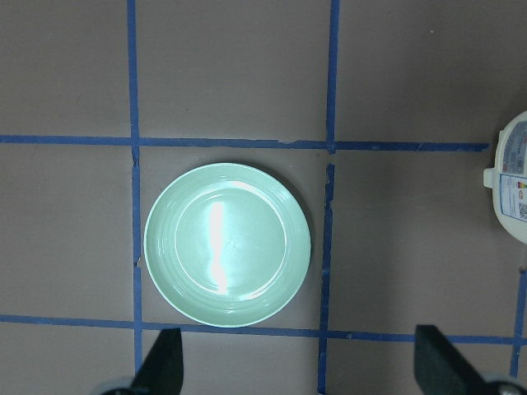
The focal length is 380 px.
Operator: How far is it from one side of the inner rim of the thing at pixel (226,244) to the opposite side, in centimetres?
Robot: 19 cm
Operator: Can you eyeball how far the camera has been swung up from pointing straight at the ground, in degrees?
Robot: 8°
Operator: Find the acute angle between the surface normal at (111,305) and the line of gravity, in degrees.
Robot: 0°
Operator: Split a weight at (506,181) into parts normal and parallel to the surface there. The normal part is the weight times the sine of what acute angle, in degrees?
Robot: 6°
